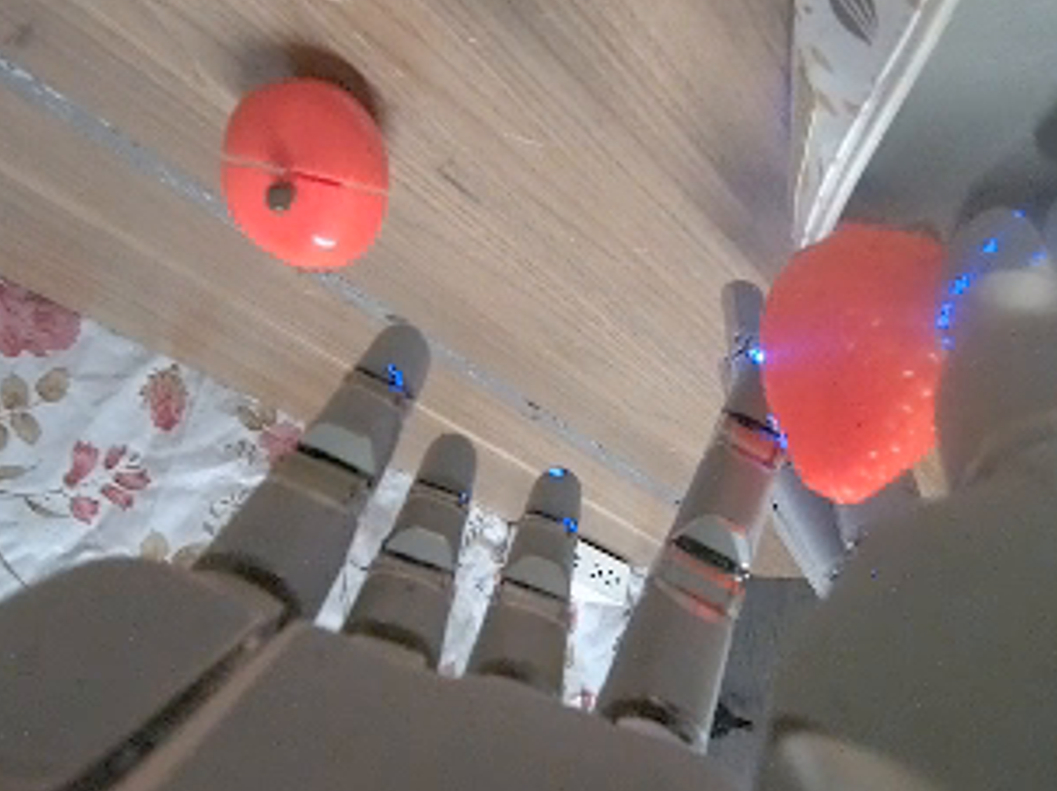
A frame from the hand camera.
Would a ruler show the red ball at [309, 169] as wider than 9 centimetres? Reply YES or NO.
NO
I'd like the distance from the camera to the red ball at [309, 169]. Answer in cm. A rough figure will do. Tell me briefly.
Looking through the camera, the red ball at [309, 169] is about 26 centimetres away.
